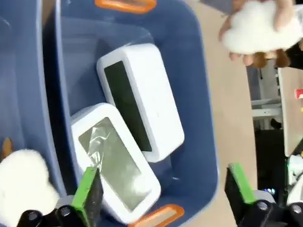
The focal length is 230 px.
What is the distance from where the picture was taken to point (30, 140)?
195 mm

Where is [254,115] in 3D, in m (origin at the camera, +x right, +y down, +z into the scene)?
(0.729, 0.015, 1.483)

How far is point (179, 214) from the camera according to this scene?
10.43 inches

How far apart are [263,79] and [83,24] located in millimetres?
3337

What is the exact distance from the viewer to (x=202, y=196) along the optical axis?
11.67 inches

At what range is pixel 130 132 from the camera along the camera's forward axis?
0.264 meters

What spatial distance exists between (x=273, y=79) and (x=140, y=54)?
130.63 inches

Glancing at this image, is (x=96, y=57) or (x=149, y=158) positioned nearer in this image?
(x=149, y=158)

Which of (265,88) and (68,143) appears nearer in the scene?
(68,143)

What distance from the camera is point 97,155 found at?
0.220m

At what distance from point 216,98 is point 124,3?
0.307 metres

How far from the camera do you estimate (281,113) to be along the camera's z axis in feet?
4.496

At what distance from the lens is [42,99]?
0.503ft

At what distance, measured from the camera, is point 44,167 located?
155mm

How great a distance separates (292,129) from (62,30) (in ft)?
5.217

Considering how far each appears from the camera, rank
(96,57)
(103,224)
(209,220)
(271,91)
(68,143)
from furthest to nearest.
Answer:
(271,91)
(209,220)
(96,57)
(103,224)
(68,143)

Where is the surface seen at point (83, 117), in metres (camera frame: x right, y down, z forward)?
(-0.066, 0.004, 0.213)

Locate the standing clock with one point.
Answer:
(143,99)
